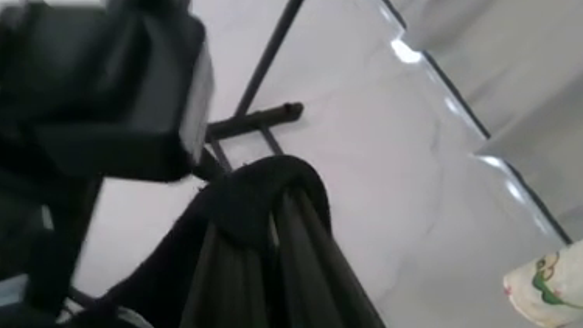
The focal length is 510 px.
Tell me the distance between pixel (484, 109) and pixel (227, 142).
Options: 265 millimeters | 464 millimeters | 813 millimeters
813 millimeters
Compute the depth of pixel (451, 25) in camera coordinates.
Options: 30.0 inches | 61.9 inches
61.9 inches
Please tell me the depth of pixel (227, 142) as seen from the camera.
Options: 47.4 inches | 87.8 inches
47.4 inches
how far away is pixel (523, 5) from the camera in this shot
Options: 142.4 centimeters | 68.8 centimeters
142.4 centimeters
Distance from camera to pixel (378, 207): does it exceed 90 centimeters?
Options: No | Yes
Yes
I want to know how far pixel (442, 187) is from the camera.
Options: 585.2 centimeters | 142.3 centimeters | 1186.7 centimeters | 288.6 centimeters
142.3 centimeters
